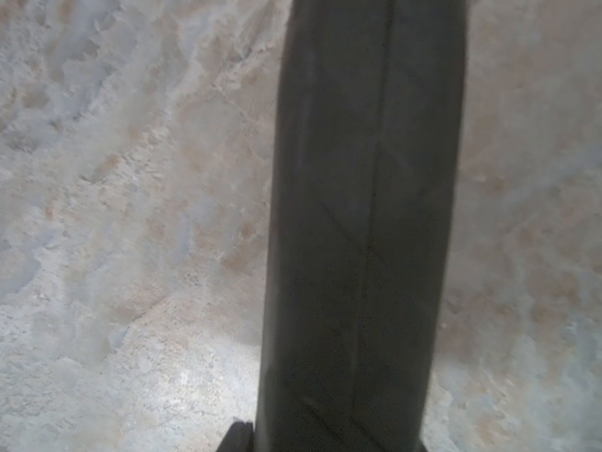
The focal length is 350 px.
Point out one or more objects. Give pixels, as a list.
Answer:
- black glasses case (367, 172)

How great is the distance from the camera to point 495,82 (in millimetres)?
104

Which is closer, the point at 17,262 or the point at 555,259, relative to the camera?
the point at 555,259

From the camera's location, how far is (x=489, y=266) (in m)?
0.11

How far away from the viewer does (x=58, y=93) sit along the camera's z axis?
124 mm

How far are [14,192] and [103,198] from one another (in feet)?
0.11

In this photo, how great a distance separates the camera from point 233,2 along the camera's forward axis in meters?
0.11

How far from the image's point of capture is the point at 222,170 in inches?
4.71

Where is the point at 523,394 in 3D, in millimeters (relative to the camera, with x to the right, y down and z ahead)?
(75, 53, 114)

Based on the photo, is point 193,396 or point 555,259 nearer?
point 555,259

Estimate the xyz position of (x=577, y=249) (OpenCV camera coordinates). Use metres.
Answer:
(0.086, 0.007, 0.105)

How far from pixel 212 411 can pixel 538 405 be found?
11.4 cm

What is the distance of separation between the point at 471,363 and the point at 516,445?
0.03m

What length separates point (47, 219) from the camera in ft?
0.43

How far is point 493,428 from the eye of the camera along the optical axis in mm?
118

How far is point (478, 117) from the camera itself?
0.10 metres

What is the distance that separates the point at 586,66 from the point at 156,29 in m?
0.13
